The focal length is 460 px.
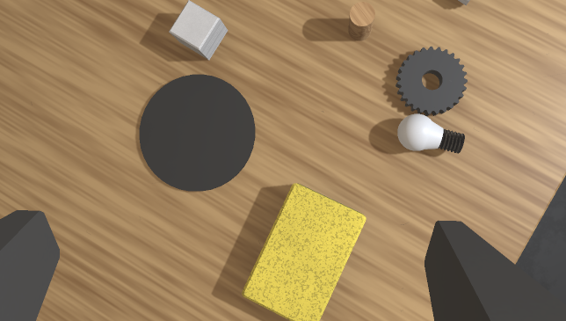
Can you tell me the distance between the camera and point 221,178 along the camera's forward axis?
38.6 centimetres

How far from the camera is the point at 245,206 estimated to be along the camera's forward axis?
38.6 centimetres

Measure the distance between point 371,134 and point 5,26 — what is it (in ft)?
1.132

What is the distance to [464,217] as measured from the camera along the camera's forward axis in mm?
366

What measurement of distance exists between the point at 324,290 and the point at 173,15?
26.7 centimetres

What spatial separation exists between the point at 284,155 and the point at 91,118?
17.5cm

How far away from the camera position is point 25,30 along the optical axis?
1.374 feet

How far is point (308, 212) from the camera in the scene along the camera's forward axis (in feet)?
1.158

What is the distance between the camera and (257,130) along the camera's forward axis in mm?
389

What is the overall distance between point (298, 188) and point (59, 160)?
217mm

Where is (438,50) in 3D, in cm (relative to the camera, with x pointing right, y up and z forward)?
(12.6, 8.9, 36.5)

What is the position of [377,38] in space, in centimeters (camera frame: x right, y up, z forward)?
(8.0, 10.3, 38.2)

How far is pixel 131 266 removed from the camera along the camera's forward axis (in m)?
0.394

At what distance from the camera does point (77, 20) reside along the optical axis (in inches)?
16.29
